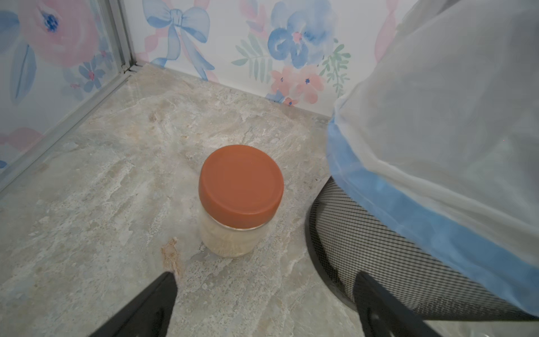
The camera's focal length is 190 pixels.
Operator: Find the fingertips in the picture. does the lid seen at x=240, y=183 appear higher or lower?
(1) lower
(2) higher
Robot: 2
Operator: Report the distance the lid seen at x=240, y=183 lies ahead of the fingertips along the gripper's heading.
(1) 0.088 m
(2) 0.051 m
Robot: 1
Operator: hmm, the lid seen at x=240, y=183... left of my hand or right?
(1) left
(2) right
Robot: 1
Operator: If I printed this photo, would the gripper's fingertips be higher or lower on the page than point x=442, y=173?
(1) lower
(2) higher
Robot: 1
